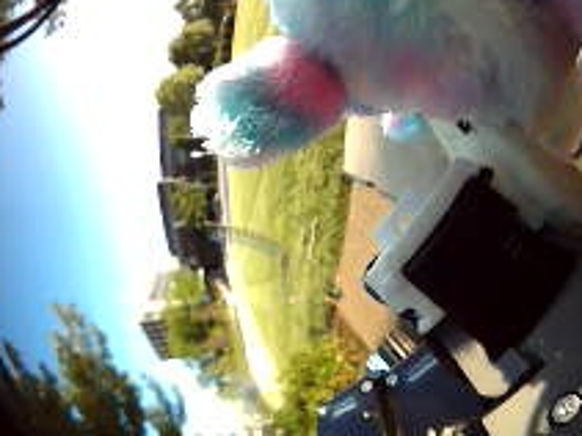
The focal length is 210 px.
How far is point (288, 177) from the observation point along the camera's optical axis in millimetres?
2707

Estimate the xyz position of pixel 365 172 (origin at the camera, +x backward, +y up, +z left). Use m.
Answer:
(-0.567, 0.129, -0.213)

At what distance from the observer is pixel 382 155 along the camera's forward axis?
49.4 centimetres

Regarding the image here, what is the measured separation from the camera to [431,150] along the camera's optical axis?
355 millimetres

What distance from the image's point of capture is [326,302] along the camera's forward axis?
7.207 feet

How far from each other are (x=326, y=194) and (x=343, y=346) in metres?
1.495

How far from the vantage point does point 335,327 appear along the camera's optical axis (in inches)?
83.28

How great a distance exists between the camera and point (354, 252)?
1.596m

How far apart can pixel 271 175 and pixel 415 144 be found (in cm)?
310.7

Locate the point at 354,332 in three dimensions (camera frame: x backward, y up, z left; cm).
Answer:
(-177.9, -107.7, -55.0)

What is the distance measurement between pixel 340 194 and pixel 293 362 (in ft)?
5.339

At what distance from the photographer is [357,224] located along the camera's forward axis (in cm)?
151.0

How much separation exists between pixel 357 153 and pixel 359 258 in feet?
3.712

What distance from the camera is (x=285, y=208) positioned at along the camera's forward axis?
297.1cm

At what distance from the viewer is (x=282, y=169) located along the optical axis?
9.388 feet

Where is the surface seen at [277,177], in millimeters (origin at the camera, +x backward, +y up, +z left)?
(-3126, 593, 215)
